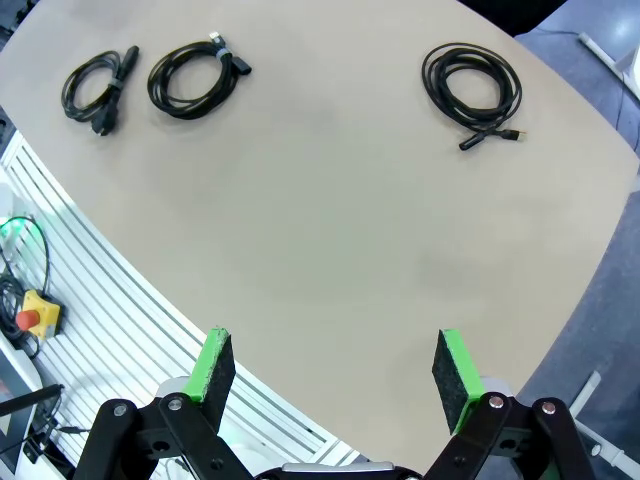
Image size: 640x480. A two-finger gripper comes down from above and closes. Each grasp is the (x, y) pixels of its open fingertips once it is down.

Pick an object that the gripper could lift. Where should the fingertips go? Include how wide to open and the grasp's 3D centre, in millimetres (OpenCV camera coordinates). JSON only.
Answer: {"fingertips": [[489, 101], [516, 122]], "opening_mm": 45, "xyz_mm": [238, -178, 413]}

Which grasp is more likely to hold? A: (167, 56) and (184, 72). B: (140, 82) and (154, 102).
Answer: A

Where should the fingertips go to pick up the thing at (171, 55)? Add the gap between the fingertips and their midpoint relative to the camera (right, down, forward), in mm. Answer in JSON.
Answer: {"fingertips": [[154, 115], [181, 92]], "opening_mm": 49, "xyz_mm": [-213, -199, 447]}

